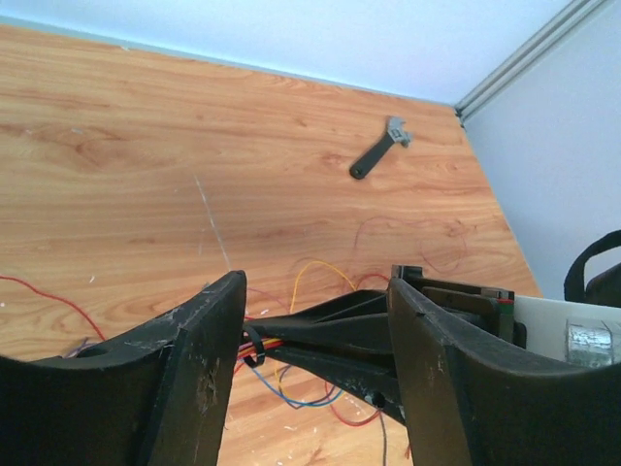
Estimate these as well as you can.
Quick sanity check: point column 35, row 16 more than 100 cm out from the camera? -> Nope
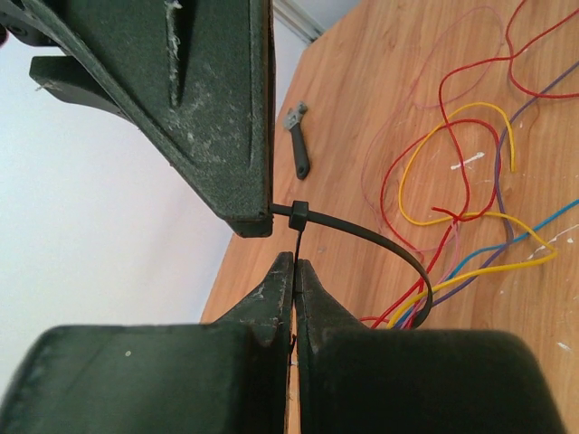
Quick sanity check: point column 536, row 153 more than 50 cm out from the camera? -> Nope
